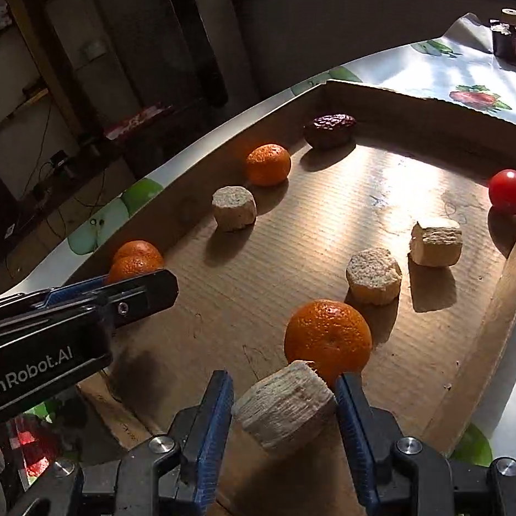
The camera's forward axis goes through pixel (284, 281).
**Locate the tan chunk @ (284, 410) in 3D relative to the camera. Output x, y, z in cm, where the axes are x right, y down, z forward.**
(0.1, 4.0, 10.9)

